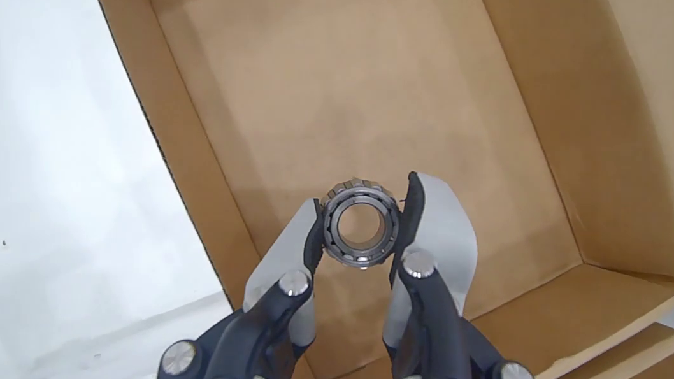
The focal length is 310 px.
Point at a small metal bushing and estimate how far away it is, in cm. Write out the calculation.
Position in the image: (354, 192)
Endpoints: (357, 178), (365, 267)
Span in pixels = sqrt((365 - 357)^2 + (267 - 178)^2) = 89 px
Physical span: about 3.6 cm
Distance = focal length * physical span / span in pixels = 310 * 3.6 / 89 = 12.5 cm
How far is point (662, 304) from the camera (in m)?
0.139
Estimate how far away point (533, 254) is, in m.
0.200
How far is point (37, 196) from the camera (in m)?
0.197
